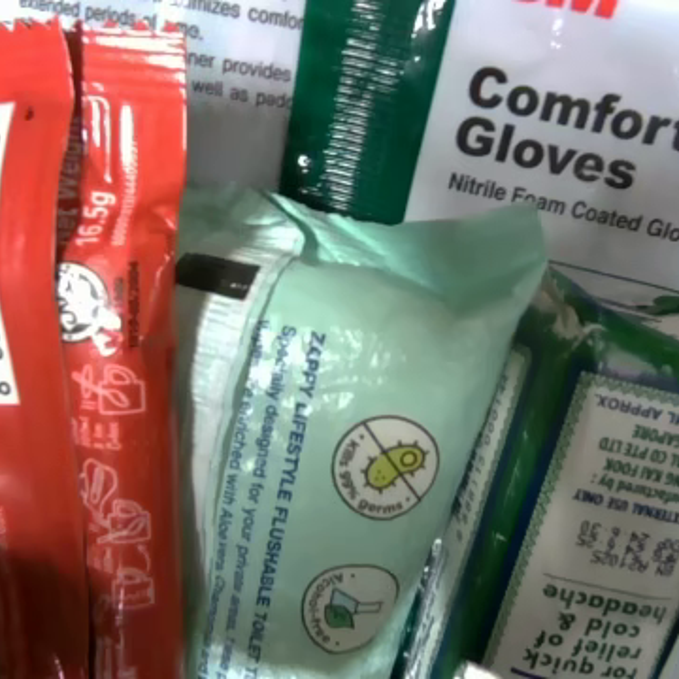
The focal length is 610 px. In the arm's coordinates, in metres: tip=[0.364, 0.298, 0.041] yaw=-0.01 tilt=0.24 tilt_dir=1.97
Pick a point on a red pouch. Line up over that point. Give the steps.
Red pouch: at (23, 470)
Spot straight below the gripper: (356, 557)
Offset right in the picture ~ -0.035 m
Offset up in the picture ~ 0.025 m
Picture right, in the arm's axes = (cos(yaw), sin(yaw)) = (cos(-0.01), sin(-0.01)) = (1.000, -0.010)
Picture up, in the arm's axes = (-sin(yaw), cos(yaw)) = (0.010, 1.000)
Move = offset right * picture right + offset up * picture up = -0.035 * (1.000, -0.010) + 0.025 * (0.010, 1.000) = (-0.035, 0.025) m
New position = tip + move = (0.364, 0.298) + (-0.035, 0.025) = (0.329, 0.323) m
Length of the move = sqrt((-0.035)**2 + 0.025**2) = 0.043 m
Lined up already (within 0.02 m)? 0.043 >= 0.02, so no
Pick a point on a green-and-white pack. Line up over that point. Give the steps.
Green-and-white pack: at (446, 100)
Spot straight below the gripper: (356, 557)
Offset right in the picture ~ 0.011 m
Offset up in the picture ~ 0.069 m
Picture right, in the arm's axes = (cos(yaw), sin(yaw)) = (cos(-0.01), sin(-0.01)) = (1.000, -0.010)
Picture up, in the arm's axes = (-sin(yaw), cos(yaw)) = (0.010, 1.000)
Move = offset right * picture right + offset up * picture up = 0.011 * (1.000, -0.010) + 0.069 * (0.010, 1.000) = (0.012, 0.069) m
New position = tip + move = (0.364, 0.298) + (0.012, 0.069) = (0.376, 0.367) m
Length of the move = sqrt(0.012**2 + 0.069**2) = 0.070 m
Lined up already (within 0.02 m)? 0.070 >= 0.02, so no
